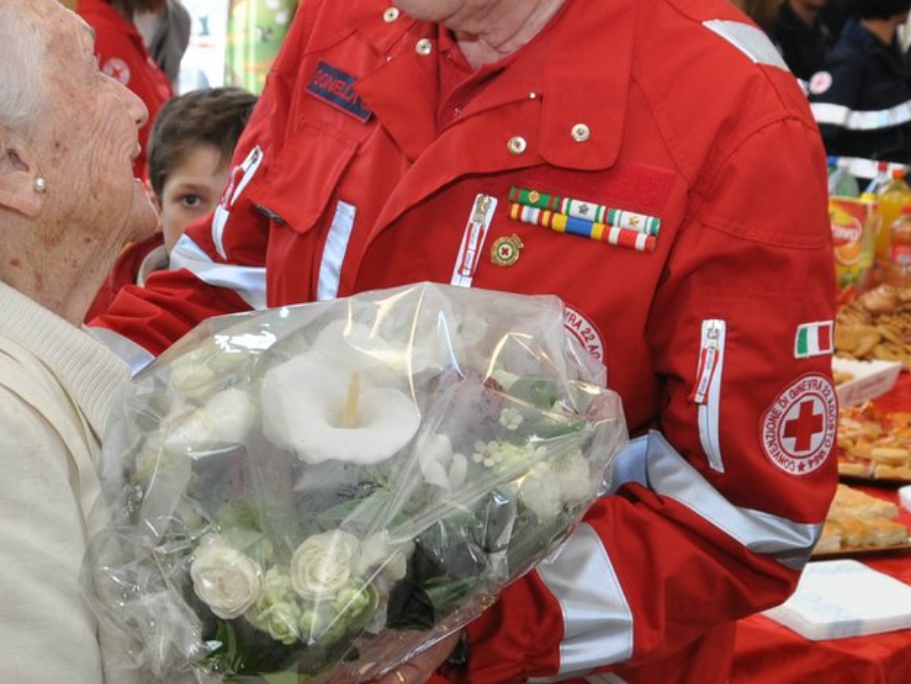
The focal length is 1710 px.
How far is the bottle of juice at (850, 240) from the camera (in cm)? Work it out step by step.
Opposite edges: (838, 196), (846, 297)
Physical size ≈ 24.5 cm
Size in pixels = √((846 − 838)² + (297 − 196)²) = 101 px
Depth = focal length × physical size / size in pixels = 1710 × 24.5 / 101 = 414.8 cm
